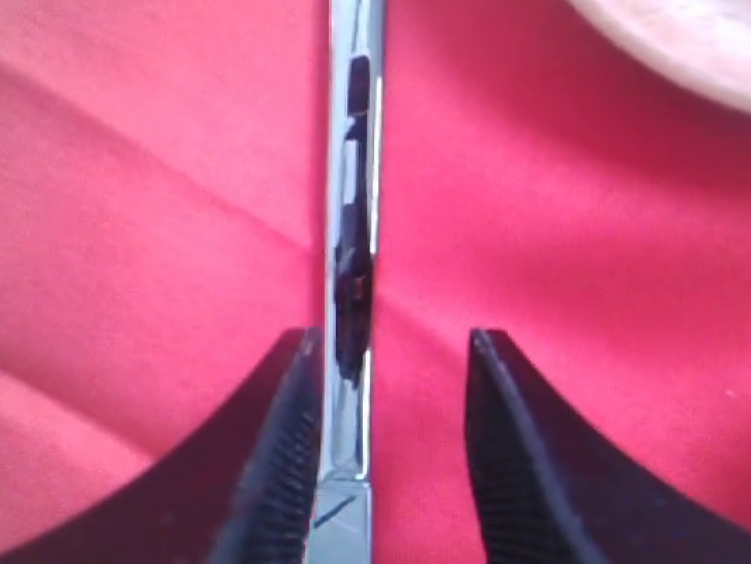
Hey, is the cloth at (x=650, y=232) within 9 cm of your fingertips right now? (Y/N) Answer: Y
